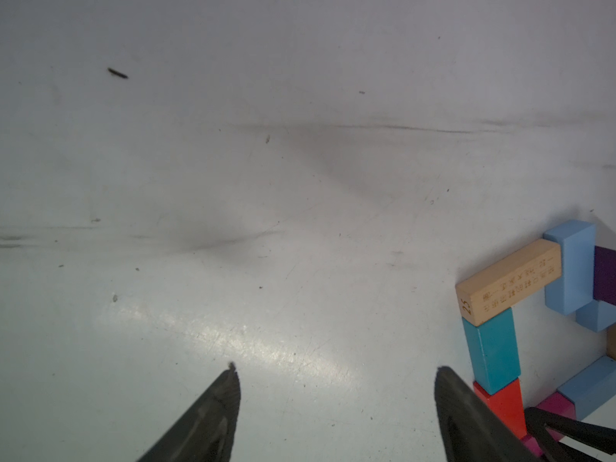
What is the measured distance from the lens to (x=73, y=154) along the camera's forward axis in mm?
113

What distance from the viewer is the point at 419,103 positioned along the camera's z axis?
137 mm

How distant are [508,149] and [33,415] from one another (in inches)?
11.37

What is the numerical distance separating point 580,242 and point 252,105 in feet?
0.744

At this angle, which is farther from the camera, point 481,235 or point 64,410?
point 481,235

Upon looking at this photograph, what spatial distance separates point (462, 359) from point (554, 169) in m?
0.142

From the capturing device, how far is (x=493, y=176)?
0.157 m

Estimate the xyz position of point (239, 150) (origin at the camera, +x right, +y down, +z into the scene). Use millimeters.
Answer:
(-32, -35, 125)

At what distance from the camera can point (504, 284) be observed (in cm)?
16.1

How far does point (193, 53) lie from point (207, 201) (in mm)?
59

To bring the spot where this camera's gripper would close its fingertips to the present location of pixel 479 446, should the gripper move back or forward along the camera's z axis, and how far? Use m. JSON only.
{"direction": "back", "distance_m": 0.033}

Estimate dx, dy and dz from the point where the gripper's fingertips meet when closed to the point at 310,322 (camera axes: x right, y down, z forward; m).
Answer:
(-0.005, 0.000, 0.058)

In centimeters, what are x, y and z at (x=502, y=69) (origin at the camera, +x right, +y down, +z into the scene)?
(11.3, -8.8, 14.2)

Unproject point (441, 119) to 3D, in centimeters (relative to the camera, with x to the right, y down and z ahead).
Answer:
(7.6, -5.9, 14.2)

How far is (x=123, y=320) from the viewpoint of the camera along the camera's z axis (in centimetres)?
13.2

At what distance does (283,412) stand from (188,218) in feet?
0.407

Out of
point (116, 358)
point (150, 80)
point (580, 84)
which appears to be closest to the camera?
point (150, 80)

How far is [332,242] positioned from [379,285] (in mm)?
41

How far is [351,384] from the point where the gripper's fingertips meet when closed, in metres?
0.089

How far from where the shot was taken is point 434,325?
0.174 meters

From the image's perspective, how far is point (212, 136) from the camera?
0.398 feet

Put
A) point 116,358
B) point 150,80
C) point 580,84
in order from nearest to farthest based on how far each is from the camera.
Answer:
1. point 150,80
2. point 116,358
3. point 580,84

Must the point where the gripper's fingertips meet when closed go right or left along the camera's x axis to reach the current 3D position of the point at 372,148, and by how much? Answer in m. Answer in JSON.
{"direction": "right", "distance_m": 0.028}

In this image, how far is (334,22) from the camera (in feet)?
0.395

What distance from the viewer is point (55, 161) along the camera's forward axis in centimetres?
11.2

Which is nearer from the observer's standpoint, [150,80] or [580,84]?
[150,80]

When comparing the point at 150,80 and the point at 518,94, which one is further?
the point at 518,94
